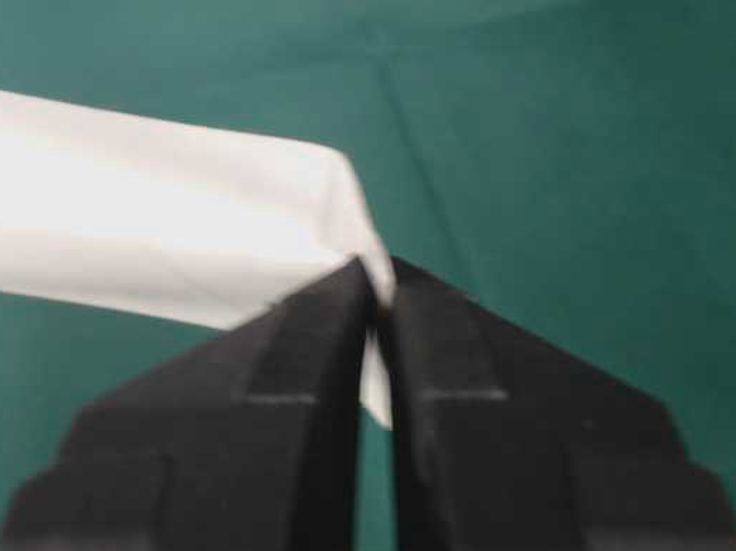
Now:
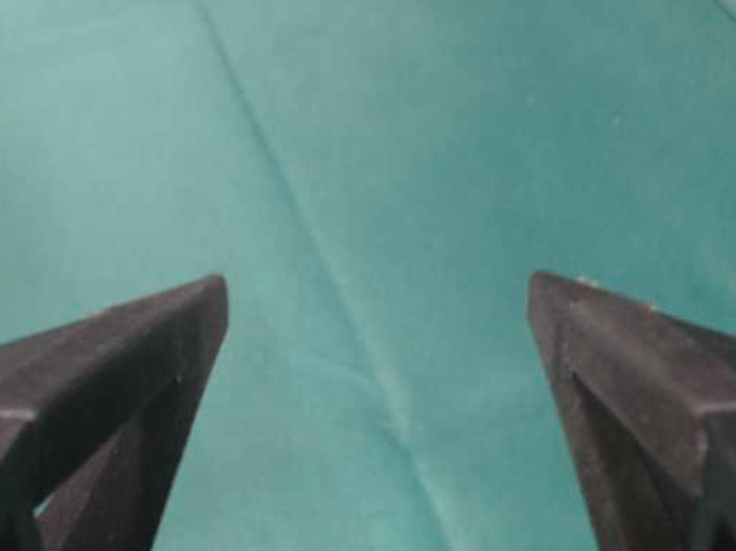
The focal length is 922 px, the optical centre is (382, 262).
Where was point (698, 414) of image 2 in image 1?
on the gripper
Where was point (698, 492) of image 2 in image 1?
on the gripper
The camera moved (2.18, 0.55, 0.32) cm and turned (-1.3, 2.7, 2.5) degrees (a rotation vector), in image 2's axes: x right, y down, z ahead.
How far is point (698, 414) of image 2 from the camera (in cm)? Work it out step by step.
In image 1: it moves with the camera, so can't triangulate
Depth ≈ 8.6 cm
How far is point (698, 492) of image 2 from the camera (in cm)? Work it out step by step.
In image 1: it moves with the camera, so can't triangulate
Depth ≈ 8.5 cm
